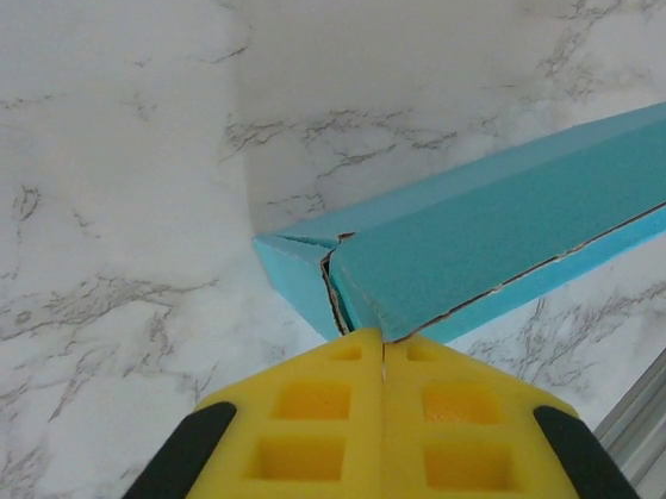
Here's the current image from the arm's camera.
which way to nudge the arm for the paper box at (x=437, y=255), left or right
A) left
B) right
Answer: B
